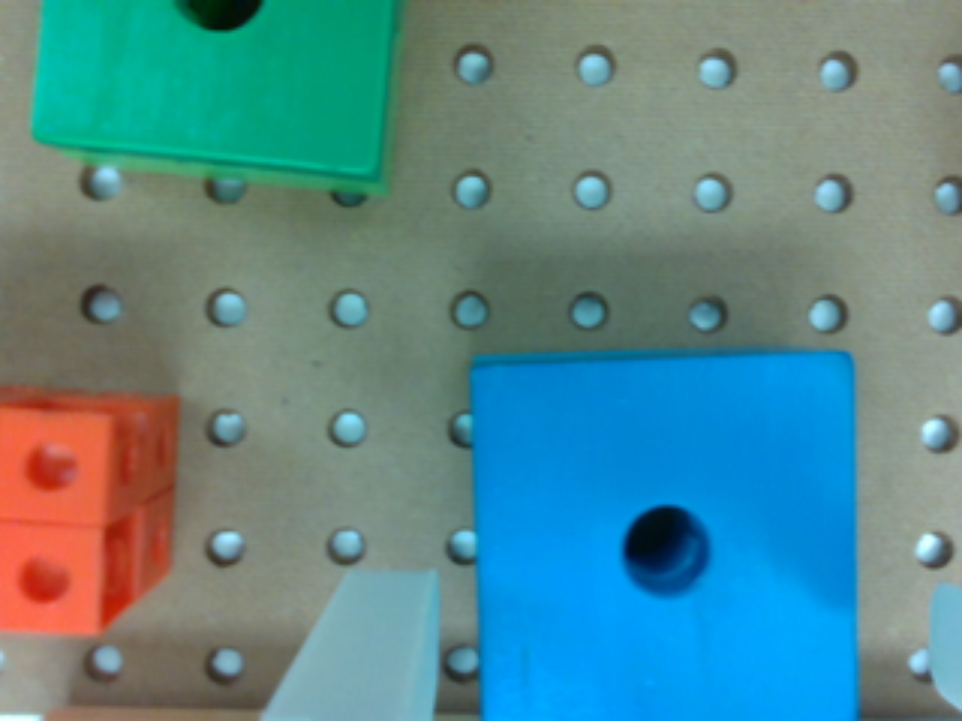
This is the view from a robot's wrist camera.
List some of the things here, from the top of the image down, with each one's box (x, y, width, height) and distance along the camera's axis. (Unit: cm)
green block: [33, 0, 370, 195]; 16.0 cm
blue block: [472, 351, 388, 370]; 18.9 cm
orange plastic cube: [0, 385, 48, 18]; 17.4 cm
orange plastic cube: [0, 388, 177, 138]; 15.9 cm
orange plastic cube: [135, 490, 39, 108]; 18.4 cm
orange plastic cube: [0, 514, 138, 123]; 16.0 cm

